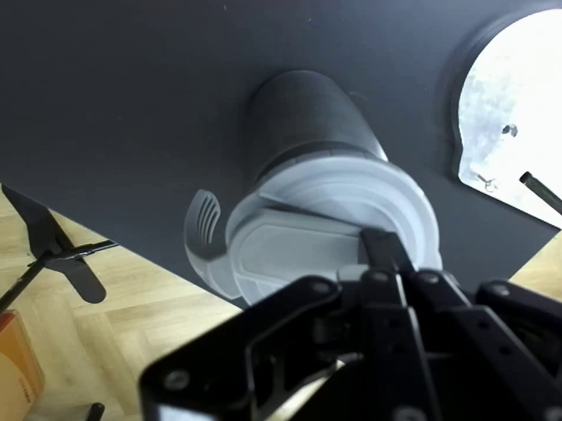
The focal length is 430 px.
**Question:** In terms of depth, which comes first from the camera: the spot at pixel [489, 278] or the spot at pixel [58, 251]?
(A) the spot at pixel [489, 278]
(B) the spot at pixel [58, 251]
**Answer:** (A) the spot at pixel [489, 278]

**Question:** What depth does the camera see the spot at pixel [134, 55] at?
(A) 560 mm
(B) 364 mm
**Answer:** (B) 364 mm

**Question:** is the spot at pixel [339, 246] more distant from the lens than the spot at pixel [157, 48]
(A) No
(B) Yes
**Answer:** (A) No

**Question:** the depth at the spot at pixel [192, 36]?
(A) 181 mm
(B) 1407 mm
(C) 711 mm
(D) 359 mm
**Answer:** (D) 359 mm

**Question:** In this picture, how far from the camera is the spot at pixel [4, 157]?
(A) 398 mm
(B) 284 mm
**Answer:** (A) 398 mm

